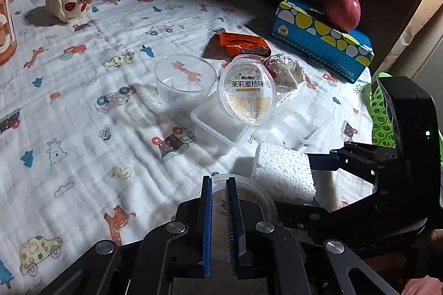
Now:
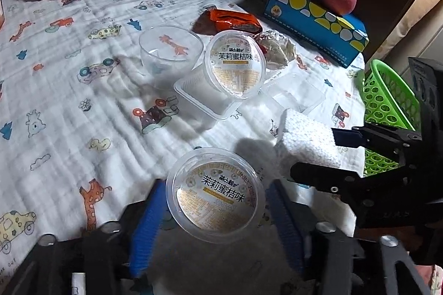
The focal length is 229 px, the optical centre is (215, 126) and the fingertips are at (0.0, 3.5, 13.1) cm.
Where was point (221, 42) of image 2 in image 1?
[234, 70]
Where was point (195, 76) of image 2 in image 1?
[209, 104]
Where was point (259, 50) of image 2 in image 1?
[269, 76]
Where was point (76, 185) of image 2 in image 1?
[100, 212]
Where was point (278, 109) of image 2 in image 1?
[290, 132]
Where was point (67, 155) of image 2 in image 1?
[90, 183]
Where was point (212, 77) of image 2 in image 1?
[226, 105]
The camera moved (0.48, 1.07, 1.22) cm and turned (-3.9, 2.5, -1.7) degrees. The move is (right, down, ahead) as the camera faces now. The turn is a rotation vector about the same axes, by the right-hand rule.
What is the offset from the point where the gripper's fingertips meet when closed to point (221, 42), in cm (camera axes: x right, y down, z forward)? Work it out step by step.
Match in image 1: (234, 70)
Lens distortion: too large to triangulate
Depth by eye ≈ 21.6 cm
Right of the camera ≈ 0.6 cm
Down from the camera ≈ -8.3 cm
From the fingertips = (right, down, depth) − fingertips = (0.6, -8.3, 21.6) − (0.0, 3.5, 13.1) = (0.6, -11.8, 8.5) cm
Would closing now pinch that exact spot? no
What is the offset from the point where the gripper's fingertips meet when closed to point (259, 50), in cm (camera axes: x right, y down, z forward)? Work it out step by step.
Match in image 1: (269, 76)
Lens distortion: too large to triangulate
Depth by eye ≈ 23.0 cm
Right of the camera ≈ 4.6 cm
Down from the camera ≈ -8.1 cm
From the fingertips = (right, down, depth) − fingertips = (4.6, -8.1, 23.0) − (0.0, 3.5, 13.1) = (4.6, -11.6, 9.9) cm
Would closing now pinch that exact spot? no
